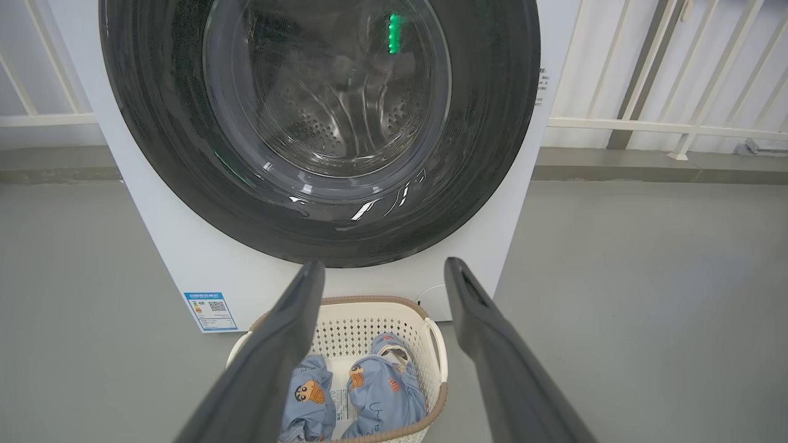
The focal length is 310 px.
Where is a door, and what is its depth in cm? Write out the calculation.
Position in the image: (492, 123)
Edge pixels: (131, 134), (524, 134)
Span in the image = 524 - 131 = 393 px
Physical span ≈ 45.8 cm
Depth = focal length × physical span / span in the image = 310 × 45.8 / 393 = 36.1 cm
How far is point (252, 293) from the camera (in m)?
0.519
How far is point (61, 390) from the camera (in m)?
0.479
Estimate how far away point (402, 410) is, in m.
0.425
